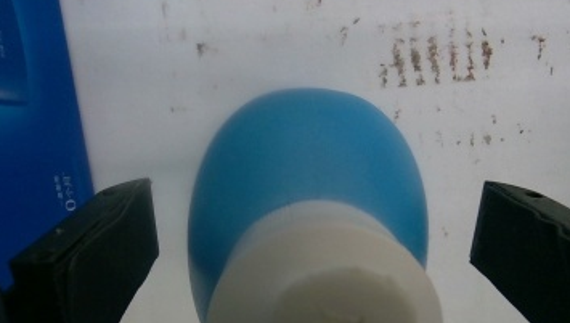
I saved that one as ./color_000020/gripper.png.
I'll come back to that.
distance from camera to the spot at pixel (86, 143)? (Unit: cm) About 22.7 centimeters.
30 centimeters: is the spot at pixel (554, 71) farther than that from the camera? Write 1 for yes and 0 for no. 0
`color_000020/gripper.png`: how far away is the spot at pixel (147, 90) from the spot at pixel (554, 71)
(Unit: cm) About 26.3 centimeters.
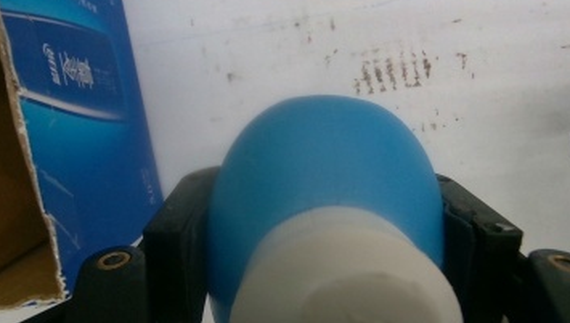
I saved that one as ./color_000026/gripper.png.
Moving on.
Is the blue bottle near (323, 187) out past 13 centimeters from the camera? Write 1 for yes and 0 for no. 0
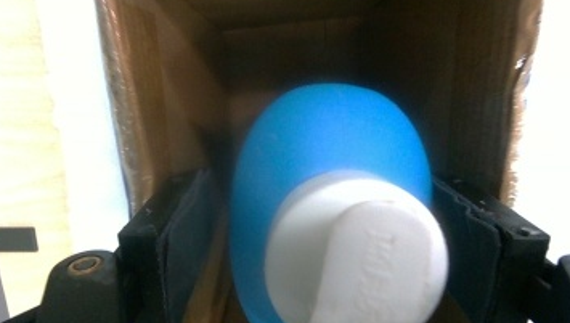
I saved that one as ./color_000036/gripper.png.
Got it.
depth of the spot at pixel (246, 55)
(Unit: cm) About 23.8 centimeters.
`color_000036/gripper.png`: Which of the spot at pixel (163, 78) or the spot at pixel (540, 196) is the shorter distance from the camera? The spot at pixel (163, 78).
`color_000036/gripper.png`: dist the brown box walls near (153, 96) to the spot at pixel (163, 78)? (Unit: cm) About 1.2 centimeters.
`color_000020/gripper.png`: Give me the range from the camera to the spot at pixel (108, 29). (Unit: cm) About 21.8 centimeters.
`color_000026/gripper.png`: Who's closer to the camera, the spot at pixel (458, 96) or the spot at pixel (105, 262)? The spot at pixel (105, 262).
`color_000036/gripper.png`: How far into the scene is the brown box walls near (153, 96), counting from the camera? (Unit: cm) About 9.8 centimeters.
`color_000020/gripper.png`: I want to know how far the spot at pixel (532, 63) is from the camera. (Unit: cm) About 22.6 centimeters.
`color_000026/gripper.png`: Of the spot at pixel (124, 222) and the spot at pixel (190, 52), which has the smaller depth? The spot at pixel (124, 222).
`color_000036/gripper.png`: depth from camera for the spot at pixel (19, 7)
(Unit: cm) About 24.6 centimeters.
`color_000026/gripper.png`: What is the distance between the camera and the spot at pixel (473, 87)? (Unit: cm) About 32.8 centimeters.
